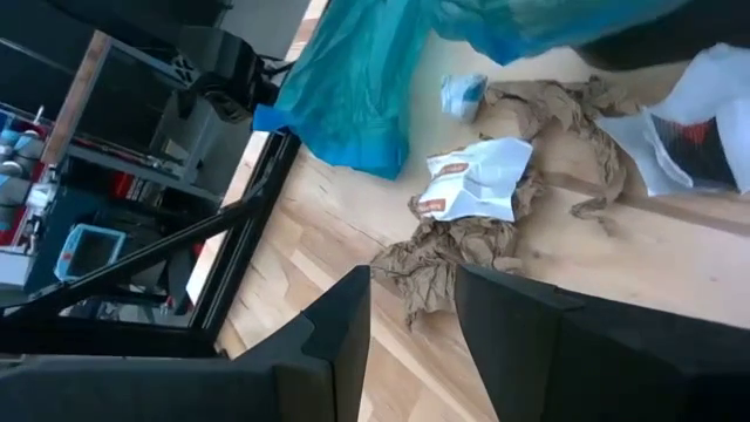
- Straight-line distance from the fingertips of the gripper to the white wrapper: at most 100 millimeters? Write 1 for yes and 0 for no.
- 0
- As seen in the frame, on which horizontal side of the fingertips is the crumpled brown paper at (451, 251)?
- Right.
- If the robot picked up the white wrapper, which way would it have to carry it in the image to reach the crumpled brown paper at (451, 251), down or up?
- Down.
